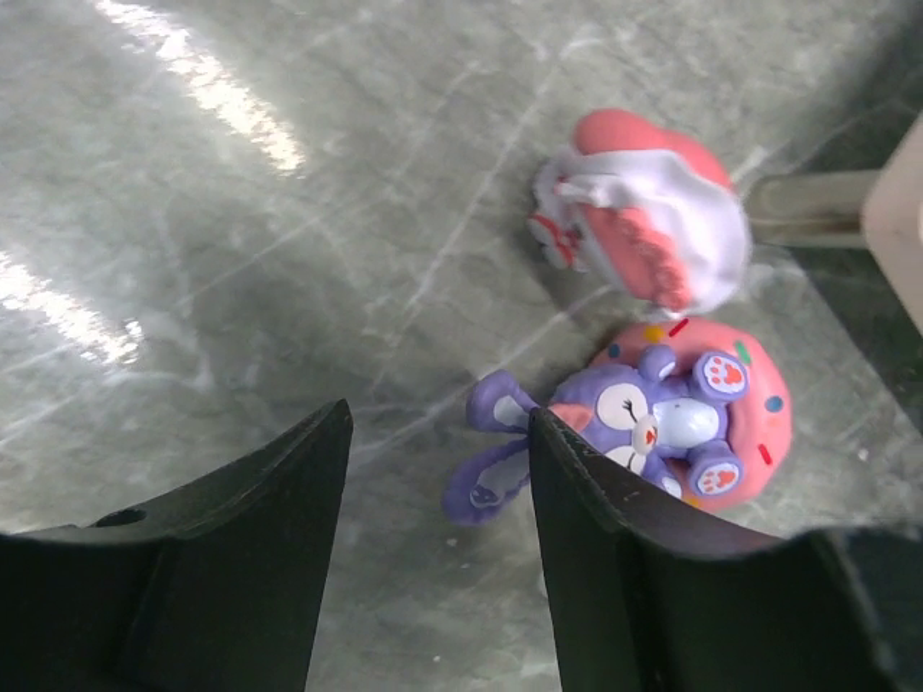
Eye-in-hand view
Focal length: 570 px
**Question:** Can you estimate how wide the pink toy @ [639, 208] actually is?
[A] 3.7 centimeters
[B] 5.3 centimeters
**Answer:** A

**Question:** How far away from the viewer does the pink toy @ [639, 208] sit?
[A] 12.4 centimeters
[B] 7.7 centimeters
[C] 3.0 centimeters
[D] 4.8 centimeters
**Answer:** A

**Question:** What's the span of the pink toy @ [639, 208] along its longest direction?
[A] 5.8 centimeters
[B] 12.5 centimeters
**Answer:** A

